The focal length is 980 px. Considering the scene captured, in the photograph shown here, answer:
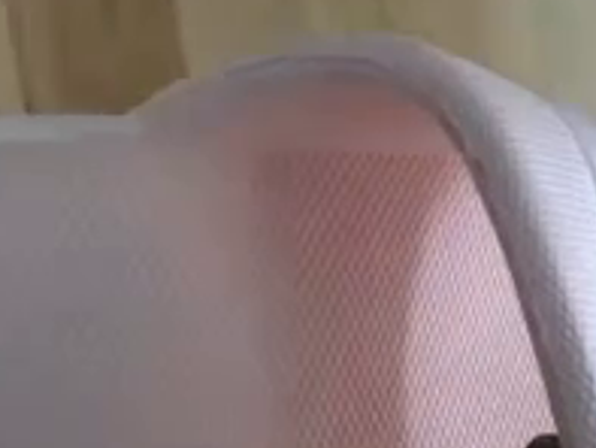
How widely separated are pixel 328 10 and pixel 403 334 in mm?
186

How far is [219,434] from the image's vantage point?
0.459 ft

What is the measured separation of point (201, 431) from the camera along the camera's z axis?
0.140 m

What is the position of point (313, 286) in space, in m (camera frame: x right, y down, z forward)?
(0.003, 0.009, 0.138)

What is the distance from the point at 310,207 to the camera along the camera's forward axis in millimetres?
138

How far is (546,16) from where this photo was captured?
364 millimetres

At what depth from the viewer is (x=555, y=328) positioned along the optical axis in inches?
3.22

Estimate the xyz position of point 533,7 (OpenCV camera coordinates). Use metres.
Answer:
(0.088, -0.080, 0.360)

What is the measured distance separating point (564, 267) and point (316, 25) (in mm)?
227

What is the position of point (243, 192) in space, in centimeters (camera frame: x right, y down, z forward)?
(-0.7, -0.4, 14.0)

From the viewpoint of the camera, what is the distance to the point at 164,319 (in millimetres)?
141

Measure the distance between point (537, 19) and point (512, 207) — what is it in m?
0.292

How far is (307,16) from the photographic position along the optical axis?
30.0 centimetres

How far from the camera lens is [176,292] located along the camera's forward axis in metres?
0.141

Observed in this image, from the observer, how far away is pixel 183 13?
0.277 metres
